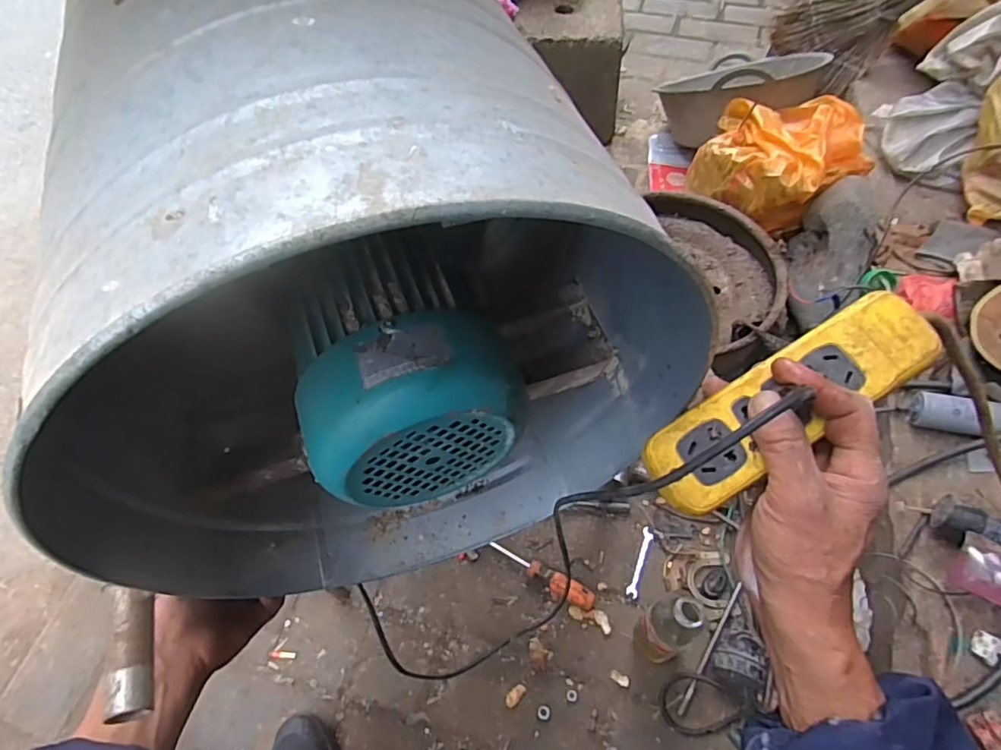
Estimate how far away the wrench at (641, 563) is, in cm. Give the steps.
Edge pixels: (650, 528), (629, 600)
Actual size across the line of sight ≈ 12.0 cm
Size in the image = √((650 - 629)² + (600 - 528)²) = 75 px
Focal length ≈ 570 px
Depth = focal length · actual size / size in the image = 570 · 12.0 / 75 = 91.2 cm
